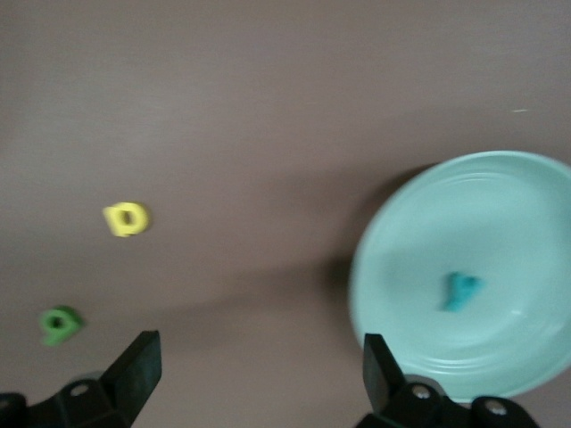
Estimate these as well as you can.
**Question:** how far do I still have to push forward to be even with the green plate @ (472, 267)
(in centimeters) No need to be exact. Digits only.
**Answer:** 11

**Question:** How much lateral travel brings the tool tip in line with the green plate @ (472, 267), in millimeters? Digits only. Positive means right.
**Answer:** +158

